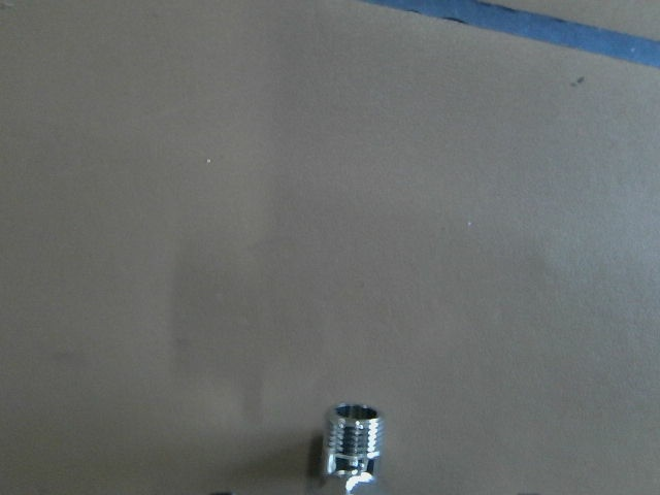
The picture puts the spot at column 8, row 373 at a depth of 19.3 cm.
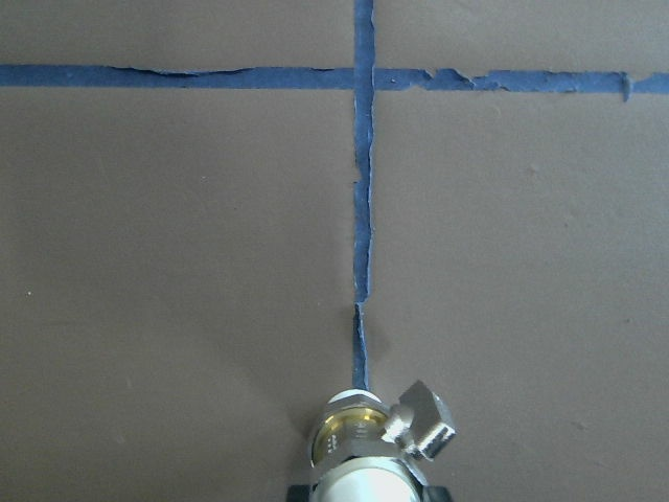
The picture puts the spot at column 198, row 178 at a depth of 22.7 cm.
